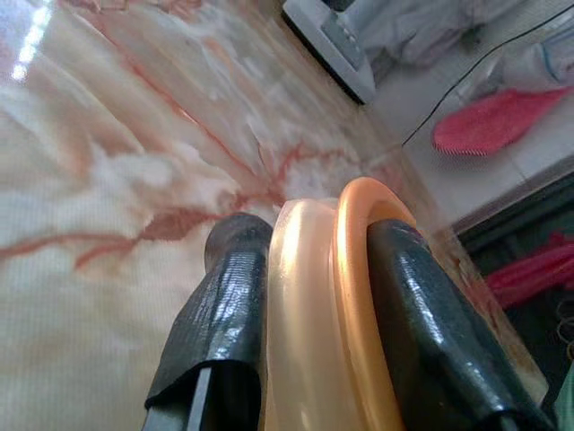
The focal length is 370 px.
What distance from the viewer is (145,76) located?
0.208 meters

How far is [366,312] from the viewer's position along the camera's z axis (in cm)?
7.3

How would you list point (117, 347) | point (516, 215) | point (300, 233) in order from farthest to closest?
point (516, 215), point (117, 347), point (300, 233)

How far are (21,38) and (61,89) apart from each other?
2.7 centimetres

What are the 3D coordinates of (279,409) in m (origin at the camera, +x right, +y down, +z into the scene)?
(-0.002, 0.038, 0.070)

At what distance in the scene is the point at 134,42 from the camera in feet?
0.721

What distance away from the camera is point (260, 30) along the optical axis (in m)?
0.458

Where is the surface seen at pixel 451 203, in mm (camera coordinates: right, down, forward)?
(382, -27, 865)

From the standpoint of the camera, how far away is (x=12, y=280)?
0.100 meters

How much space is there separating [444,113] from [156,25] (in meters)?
0.786

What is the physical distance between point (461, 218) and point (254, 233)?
2.830 feet

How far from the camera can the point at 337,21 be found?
65.4cm

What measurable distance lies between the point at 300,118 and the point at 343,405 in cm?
34.2

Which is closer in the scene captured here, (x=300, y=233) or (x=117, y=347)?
(x=300, y=233)

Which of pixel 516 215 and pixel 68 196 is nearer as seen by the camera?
pixel 68 196

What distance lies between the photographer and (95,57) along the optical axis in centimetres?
18.3

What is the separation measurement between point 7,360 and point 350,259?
0.088 meters

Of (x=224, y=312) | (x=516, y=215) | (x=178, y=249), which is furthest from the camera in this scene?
(x=516, y=215)

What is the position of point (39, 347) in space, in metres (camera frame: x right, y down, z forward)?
(-0.067, 0.035, 0.095)

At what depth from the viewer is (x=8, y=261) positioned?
10.2 cm

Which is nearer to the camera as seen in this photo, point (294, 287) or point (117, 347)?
point (294, 287)

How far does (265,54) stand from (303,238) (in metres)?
0.381

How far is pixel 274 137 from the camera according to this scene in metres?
0.301
